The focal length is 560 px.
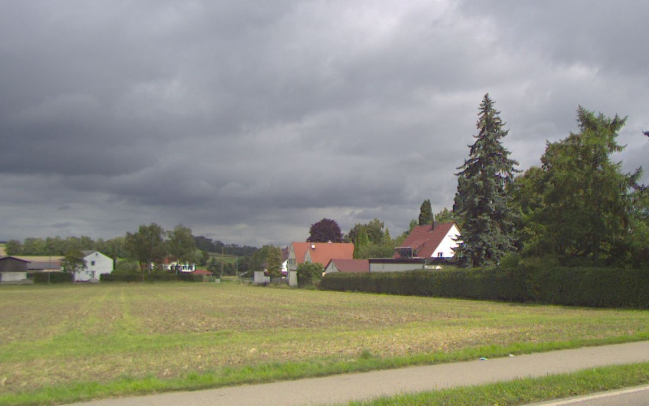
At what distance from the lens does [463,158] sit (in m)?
65.7

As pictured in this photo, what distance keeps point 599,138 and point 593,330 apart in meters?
32.8

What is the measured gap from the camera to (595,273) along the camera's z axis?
37622 mm

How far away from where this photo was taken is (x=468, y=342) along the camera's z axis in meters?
13.5

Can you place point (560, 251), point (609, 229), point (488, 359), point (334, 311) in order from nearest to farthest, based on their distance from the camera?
point (488, 359) → point (334, 311) → point (560, 251) → point (609, 229)

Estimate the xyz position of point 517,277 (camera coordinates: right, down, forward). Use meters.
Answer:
(16.17, 6.00, 45.20)

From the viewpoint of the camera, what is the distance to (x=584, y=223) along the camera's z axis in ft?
146

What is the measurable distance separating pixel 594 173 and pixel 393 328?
1216 inches

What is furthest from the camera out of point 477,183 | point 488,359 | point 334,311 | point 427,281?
point 477,183

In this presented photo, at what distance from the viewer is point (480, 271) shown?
5032cm

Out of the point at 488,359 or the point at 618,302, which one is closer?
the point at 488,359

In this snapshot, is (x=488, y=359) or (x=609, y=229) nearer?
(x=488, y=359)

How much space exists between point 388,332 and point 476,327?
3028 mm

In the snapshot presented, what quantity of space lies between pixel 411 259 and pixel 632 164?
102 feet

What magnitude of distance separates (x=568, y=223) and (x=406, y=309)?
1910 centimetres

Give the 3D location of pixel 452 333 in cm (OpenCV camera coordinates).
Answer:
(405, 393, 1702)

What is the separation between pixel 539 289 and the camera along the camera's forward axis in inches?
1683

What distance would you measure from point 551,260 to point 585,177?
6.89 meters

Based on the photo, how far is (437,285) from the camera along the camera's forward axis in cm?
5716

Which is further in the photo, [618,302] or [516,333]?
[618,302]

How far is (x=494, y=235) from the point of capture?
6315 cm

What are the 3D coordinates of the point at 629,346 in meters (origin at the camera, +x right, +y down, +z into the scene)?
(7.36, 3.32, 12.73)

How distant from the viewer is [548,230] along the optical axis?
144 feet
